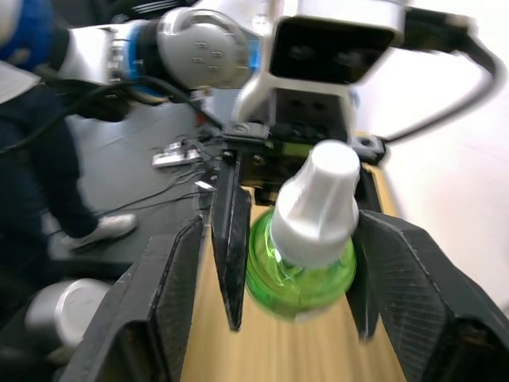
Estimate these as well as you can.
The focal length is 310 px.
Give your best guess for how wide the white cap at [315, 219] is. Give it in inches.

1.0 inches

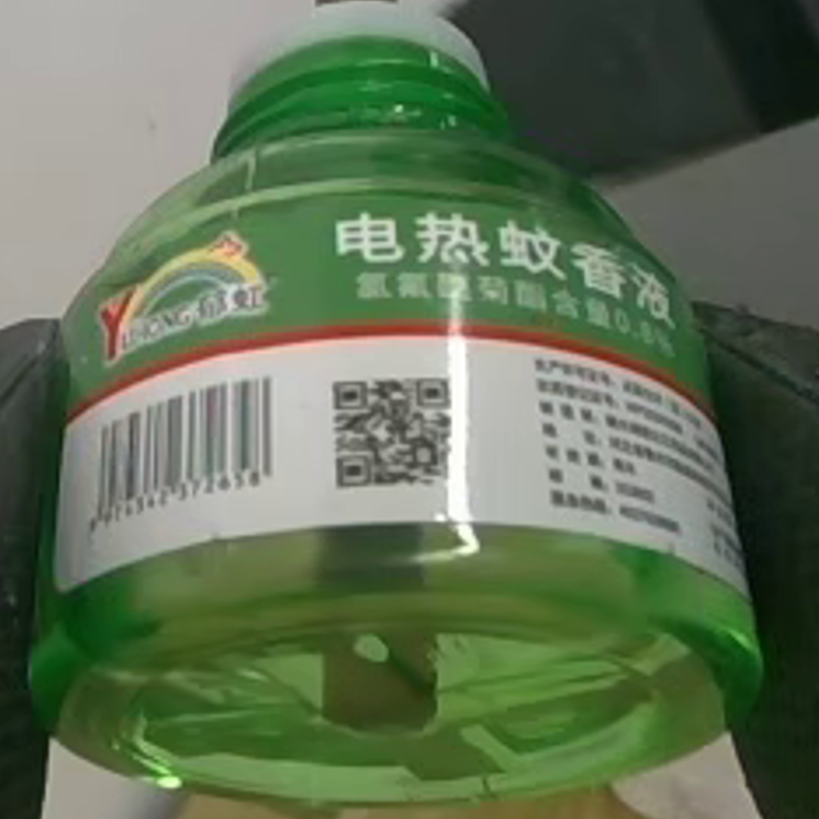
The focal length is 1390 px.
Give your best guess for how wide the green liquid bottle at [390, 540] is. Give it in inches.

1.5 inches

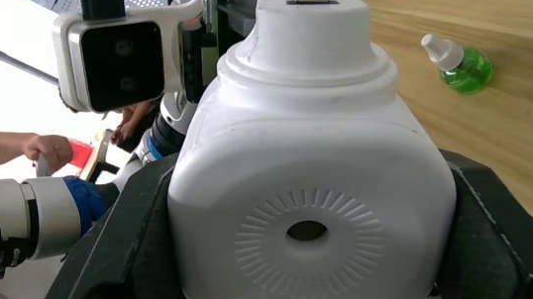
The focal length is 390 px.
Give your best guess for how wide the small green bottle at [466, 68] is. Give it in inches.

1.6 inches

